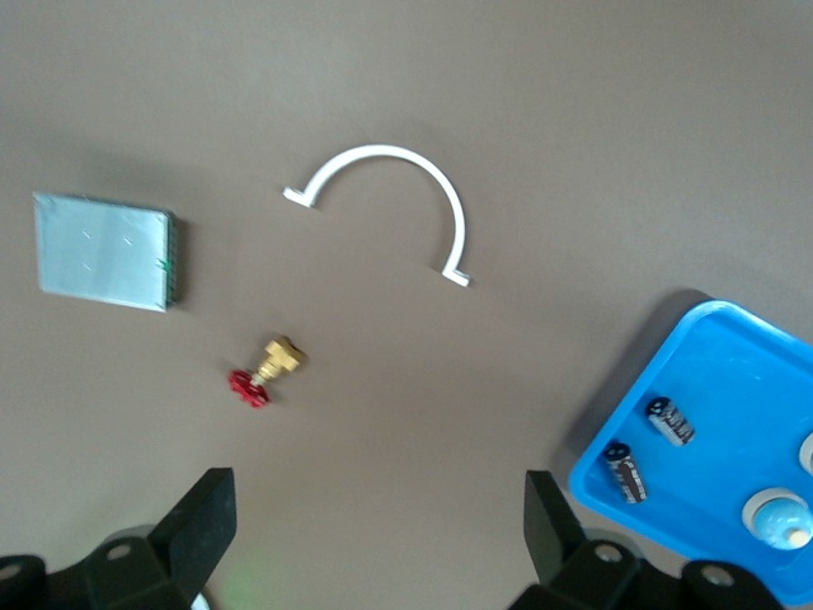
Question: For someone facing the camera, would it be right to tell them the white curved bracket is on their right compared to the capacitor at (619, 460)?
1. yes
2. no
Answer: 1.

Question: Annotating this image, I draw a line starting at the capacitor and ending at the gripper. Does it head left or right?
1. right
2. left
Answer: 2.

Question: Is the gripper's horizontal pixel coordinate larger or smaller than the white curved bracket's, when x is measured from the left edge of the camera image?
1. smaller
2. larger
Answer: 2.

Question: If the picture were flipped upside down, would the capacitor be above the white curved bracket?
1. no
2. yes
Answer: 2.

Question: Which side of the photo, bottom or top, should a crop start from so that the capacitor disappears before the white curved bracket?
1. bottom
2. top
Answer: 1.

